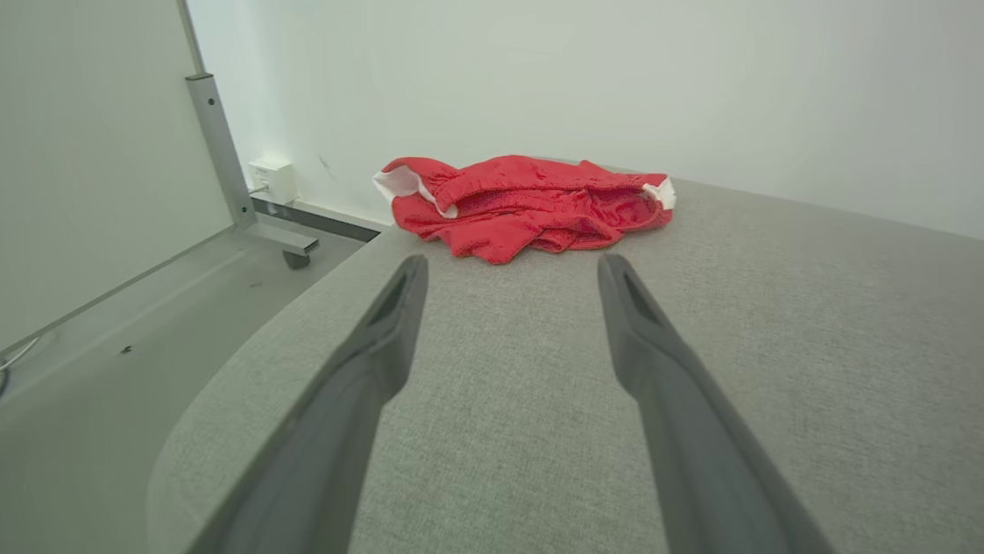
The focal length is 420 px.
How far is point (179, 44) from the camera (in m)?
0.70
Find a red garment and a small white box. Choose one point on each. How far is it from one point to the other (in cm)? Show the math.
Red garment: pixel (497, 206), depth ≈ 35.6 cm
Small white box: pixel (272, 174), depth ≈ 93.0 cm
Gap across the image ≈ 53.3 cm
Depth gap = 93.0 - 35.6 = 57.4 cm
Straight-line distance = sqrt(gap across the image^2 + depth gap^2) = sqrt(53.3^2 + 57.4^2) = 78.3 cm
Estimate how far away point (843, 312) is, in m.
0.29
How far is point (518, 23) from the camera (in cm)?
63.3
